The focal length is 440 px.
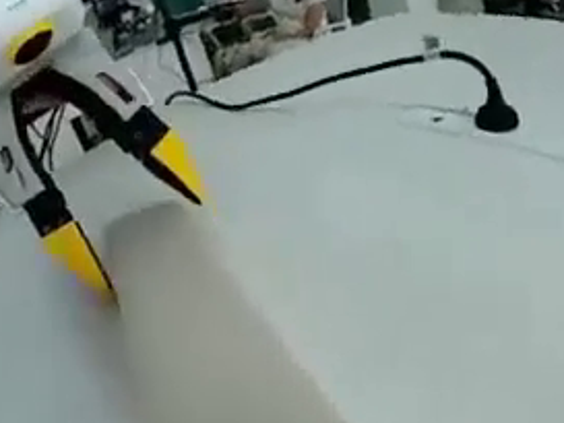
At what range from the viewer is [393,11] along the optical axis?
132.47 inches

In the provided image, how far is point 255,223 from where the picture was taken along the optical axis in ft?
0.992

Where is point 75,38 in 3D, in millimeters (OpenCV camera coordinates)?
(-111, -102, 211)

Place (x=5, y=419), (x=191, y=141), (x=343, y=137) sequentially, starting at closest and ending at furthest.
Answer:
(x=5, y=419) → (x=343, y=137) → (x=191, y=141)

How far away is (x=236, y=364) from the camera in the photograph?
141 mm

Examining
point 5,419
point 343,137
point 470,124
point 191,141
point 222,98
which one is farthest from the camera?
point 222,98

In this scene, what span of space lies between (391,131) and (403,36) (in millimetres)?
463

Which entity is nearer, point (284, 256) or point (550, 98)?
point (284, 256)

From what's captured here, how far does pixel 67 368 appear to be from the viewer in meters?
0.224

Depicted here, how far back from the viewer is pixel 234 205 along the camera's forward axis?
0.335 meters

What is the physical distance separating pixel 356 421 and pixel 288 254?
4.84 inches

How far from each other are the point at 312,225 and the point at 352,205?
0.031 meters

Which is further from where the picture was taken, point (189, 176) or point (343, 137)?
point (343, 137)

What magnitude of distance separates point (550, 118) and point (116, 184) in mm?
449

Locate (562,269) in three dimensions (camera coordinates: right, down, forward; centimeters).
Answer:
(14.1, 2.2, 18.6)

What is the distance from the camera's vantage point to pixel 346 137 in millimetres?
388

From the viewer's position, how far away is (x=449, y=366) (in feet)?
0.529

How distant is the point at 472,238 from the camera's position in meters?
0.225

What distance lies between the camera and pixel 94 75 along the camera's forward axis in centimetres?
22.2

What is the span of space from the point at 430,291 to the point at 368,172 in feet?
0.449

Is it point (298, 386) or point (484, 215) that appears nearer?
point (298, 386)

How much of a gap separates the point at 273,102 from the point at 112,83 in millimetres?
340

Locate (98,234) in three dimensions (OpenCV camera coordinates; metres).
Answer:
(-0.166, 0.017, 0.373)
